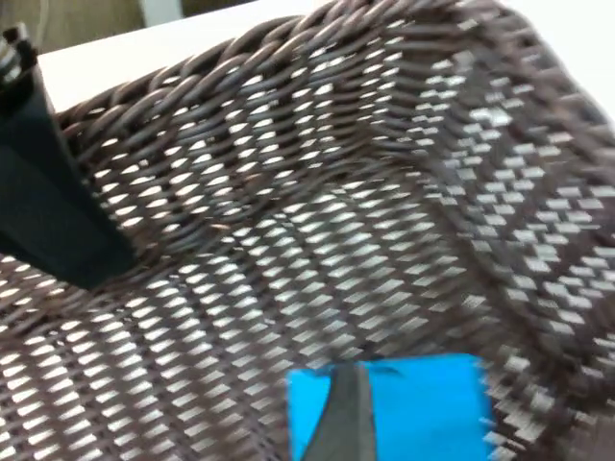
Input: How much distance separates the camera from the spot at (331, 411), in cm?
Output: 9.4 centimetres.
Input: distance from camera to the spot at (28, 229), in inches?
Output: 6.8 inches.
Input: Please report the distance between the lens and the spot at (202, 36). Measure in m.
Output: 0.566 metres.
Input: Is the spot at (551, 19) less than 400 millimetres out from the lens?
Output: No.
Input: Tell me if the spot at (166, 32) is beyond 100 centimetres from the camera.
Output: No.
